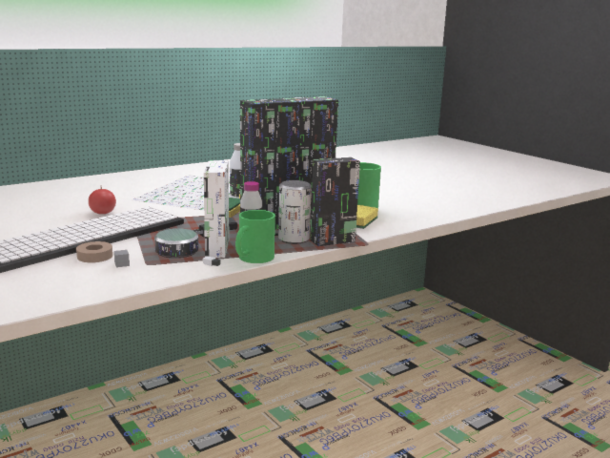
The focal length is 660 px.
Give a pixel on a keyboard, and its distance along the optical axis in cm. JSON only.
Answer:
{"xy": [81, 235], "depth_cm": 133.4}

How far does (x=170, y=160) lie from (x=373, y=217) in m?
0.763

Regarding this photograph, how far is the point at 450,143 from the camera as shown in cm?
250.3

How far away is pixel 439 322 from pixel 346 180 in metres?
1.365

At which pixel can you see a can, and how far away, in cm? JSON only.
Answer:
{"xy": [176, 243], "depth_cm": 126.2}

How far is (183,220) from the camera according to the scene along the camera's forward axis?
147.1 centimetres

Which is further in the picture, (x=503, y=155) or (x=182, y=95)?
(x=503, y=155)

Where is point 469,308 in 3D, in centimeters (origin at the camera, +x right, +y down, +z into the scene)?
(67.0, 32.4, 268.2)

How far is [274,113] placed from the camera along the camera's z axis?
1373mm

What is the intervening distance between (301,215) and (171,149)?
786 millimetres

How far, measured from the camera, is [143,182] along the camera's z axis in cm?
181.4

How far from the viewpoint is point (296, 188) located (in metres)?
1.333

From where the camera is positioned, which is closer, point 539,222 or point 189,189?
point 189,189

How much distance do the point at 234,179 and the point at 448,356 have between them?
110.4 centimetres

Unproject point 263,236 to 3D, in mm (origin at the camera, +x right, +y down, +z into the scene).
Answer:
(-79, 14, 1247)

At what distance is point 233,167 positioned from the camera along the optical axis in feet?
5.357

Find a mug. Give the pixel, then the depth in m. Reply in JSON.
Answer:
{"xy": [255, 237], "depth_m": 1.244}

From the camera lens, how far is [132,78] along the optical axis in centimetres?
186.5

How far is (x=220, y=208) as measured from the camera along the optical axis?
4.108ft

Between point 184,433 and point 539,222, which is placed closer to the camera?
point 184,433

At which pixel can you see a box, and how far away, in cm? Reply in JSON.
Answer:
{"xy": [284, 142], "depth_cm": 140.5}
